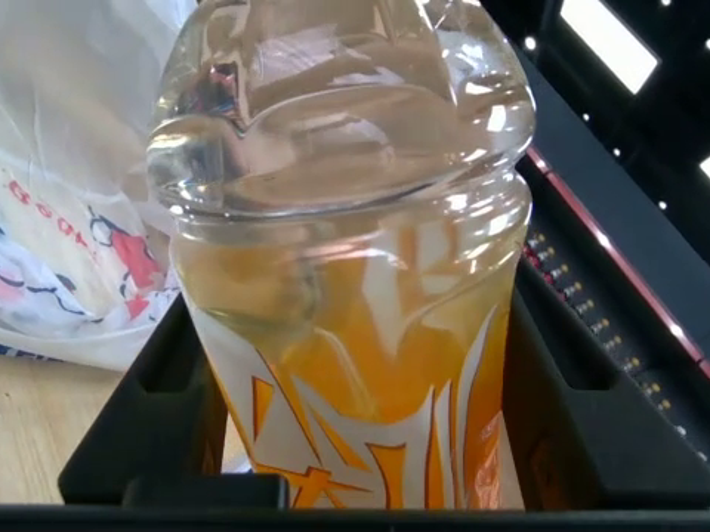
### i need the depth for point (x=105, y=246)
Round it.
About 30 cm.

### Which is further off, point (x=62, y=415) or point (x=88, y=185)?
I'd go with point (x=88, y=185).

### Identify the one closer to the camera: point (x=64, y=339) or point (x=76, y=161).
That would be point (x=64, y=339).

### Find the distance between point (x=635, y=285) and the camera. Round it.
I'd say 215 cm.

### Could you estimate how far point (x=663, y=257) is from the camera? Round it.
230 cm.

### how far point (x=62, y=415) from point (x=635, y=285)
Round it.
Estimated: 234 cm.

